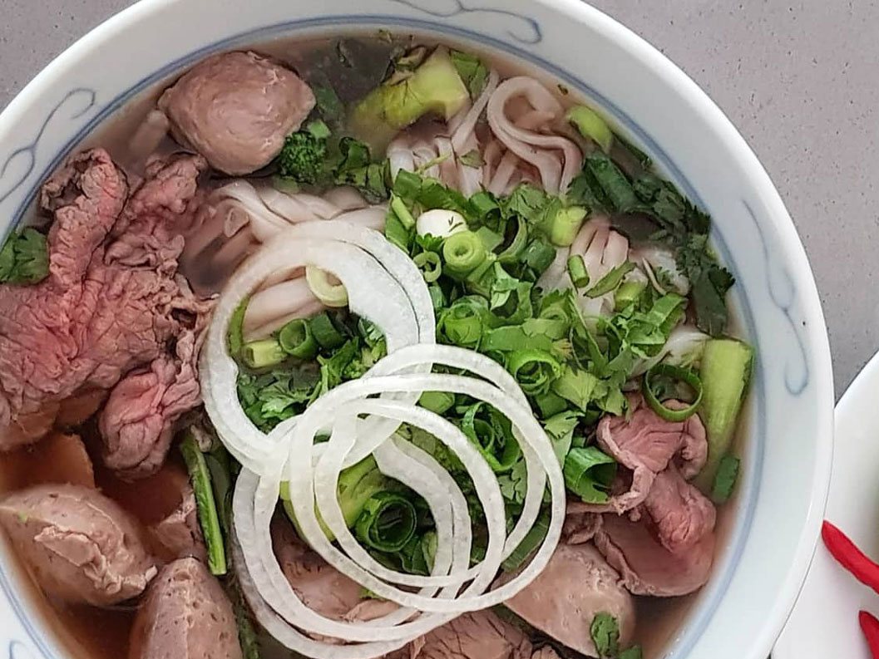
How far away from the viewer does the chopped green onion at pixel column 204, row 503 sit?
[A] 40.3 cm
[B] 137.5 cm
[C] 21.8 cm
[D] 74.5 cm
Answer: A
Does the spot at pixel column 681, row 630 lie beyond 30 cm of the camera?
[A] No
[B] Yes
Answer: B
what is distance of the spot at pixel column 299, row 355 to the camera
[A] 187.4 cm
[B] 87.2 cm
[C] 40.5 cm
[D] 403.1 cm
Answer: C
Distance between the chopped green onion at pixel column 204, row 503 and the spot at pixel column 50, row 377 please
[A] 2.1 cm
[B] 9.8 cm
[C] 4.5 cm
Answer: C
Is the separation between the spot at pixel column 428, row 607 and the camera under 50 cm?
[A] No
[B] Yes
Answer: B
At what distance from the camera does the spot at pixel column 50, row 377 appear?
[A] 39.9 cm
[B] 18.3 cm
Answer: A
How far does the spot at pixel column 299, row 355 sit from the spot at pixel column 428, row 607?
[A] 11.1 cm
[B] 18.8 cm
[C] 6.6 cm
[D] 31.8 cm
Answer: C
